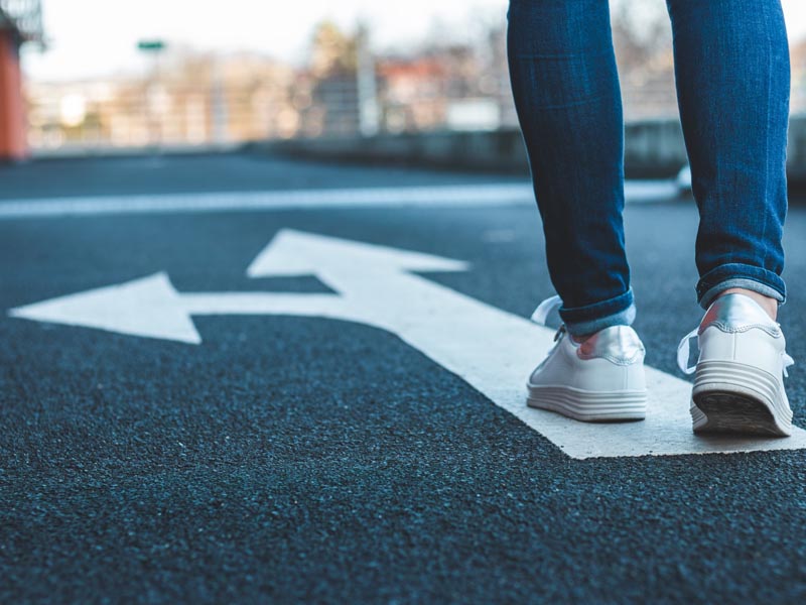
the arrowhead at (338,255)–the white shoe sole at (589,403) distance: 1.72 meters
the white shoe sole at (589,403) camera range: 1.62 meters
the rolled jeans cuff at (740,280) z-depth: 1.51 meters
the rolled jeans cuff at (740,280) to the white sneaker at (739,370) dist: 0.09 meters
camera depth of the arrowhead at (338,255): 3.30 meters
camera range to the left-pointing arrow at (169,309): 2.52 meters
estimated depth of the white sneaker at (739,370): 1.49 meters
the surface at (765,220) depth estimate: 1.53 meters
